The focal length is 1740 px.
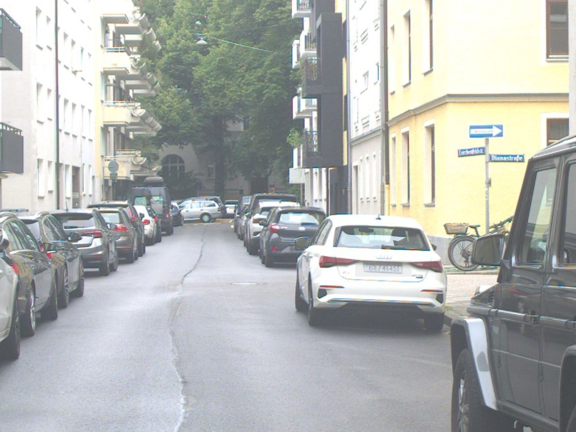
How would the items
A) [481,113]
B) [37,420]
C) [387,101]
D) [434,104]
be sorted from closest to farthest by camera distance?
[37,420]
[481,113]
[434,104]
[387,101]

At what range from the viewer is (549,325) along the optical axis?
860 centimetres

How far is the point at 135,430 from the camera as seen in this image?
11.9 meters

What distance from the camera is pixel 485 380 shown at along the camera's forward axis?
10.1 metres

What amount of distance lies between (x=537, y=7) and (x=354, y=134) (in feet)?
97.4

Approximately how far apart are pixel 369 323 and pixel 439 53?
72.7 feet

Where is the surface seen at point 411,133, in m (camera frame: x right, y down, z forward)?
(3.64, -2.41, 51.50)

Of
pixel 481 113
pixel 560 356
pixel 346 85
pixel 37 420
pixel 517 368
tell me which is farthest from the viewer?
pixel 346 85

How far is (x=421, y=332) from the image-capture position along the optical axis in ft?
71.6

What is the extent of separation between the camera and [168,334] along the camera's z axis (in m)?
20.2

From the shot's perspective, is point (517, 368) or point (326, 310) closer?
point (517, 368)

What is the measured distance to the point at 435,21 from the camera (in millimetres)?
45617

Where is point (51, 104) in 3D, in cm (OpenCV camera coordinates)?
(-879, -412, 6428)

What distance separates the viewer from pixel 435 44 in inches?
1802

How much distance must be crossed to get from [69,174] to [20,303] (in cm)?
5368

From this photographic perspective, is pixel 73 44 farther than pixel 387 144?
Yes

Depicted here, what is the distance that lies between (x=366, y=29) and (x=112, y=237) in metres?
30.6

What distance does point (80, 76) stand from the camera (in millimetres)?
74360

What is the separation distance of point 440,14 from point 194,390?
31.0 metres

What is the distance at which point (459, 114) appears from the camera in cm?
4121

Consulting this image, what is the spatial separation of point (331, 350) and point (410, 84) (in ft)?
112

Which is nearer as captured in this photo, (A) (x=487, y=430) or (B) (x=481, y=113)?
(A) (x=487, y=430)

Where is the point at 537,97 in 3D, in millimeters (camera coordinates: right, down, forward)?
(5763, -2726, 40380)
